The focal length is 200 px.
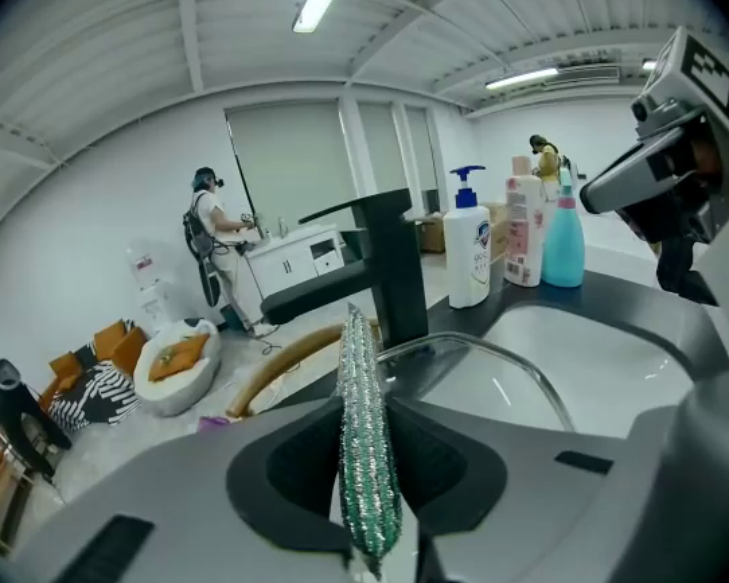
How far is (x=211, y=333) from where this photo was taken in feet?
4.949

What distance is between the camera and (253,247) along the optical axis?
1.822 metres

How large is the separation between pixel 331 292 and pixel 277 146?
2827 mm

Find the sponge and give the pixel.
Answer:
(365, 449)

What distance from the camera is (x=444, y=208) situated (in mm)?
3701

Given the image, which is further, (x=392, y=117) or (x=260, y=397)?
(x=392, y=117)

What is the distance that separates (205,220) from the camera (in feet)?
4.546

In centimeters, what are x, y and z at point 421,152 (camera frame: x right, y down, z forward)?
(101.2, -245.1, 314.9)

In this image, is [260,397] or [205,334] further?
[205,334]

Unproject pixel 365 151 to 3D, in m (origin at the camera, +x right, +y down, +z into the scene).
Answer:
(0.016, -1.980, 2.562)

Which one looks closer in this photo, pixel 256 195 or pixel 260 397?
pixel 260 397

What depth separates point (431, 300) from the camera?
1.977m

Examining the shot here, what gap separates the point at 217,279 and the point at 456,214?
2.072 metres

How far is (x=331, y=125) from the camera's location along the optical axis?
7.701ft

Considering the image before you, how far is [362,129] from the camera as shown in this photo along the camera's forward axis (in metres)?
2.452

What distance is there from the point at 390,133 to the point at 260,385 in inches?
143.75

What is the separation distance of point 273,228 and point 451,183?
3328 mm

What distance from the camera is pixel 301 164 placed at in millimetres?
2307
